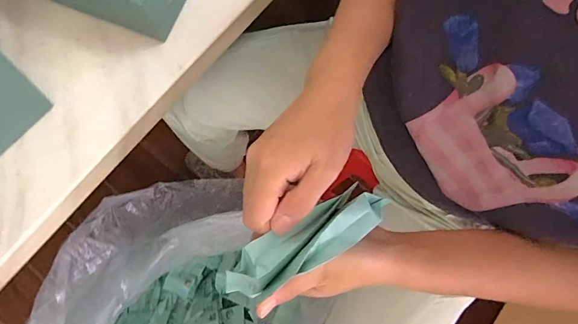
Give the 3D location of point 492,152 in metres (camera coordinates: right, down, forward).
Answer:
(0.171, -0.008, 0.325)

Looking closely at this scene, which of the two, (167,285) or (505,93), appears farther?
(167,285)

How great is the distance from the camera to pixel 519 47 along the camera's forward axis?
0.249 meters

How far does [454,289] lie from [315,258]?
13.6 centimetres

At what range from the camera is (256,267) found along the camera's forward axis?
25.2cm

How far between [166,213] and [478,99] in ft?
1.666

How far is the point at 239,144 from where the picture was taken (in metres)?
0.799

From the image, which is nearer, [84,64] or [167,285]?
[84,64]

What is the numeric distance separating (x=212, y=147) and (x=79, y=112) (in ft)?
1.192

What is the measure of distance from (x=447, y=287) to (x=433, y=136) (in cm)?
13.5

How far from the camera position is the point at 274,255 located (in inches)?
10.25

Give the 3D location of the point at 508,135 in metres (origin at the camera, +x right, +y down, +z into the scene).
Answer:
(0.168, -0.021, 0.297)

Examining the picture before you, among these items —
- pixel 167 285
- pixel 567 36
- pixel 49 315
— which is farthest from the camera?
pixel 167 285

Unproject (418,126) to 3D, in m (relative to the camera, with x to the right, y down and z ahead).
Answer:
(0.122, -0.034, 0.364)

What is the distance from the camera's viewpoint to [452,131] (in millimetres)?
346

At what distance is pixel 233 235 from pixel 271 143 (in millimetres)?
414

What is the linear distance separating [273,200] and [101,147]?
0.190 m

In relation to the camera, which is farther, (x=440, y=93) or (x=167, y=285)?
(x=167, y=285)

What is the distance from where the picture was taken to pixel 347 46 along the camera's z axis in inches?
12.45

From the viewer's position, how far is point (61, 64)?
376 mm

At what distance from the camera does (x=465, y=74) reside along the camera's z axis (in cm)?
30.6

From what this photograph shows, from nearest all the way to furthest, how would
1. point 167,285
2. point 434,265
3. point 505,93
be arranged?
point 505,93
point 434,265
point 167,285

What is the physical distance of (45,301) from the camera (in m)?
0.513
